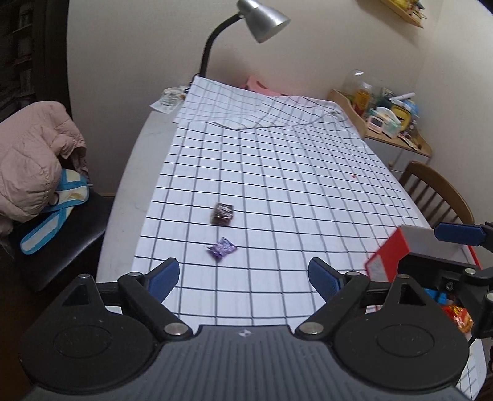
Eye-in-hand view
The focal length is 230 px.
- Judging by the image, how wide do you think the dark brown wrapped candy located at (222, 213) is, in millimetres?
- Just about 36 millimetres.
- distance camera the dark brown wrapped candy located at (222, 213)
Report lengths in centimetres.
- Somewhere near 37.7 centimetres.
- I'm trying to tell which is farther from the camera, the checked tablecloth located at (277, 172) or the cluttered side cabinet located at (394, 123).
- The cluttered side cabinet is deeper.
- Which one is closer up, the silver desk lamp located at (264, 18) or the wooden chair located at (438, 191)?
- The silver desk lamp is in front.
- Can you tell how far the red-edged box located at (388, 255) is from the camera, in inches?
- Estimated at 12.7 inches.
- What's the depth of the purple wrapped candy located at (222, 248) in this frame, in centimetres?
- I'd say 34.4 centimetres.
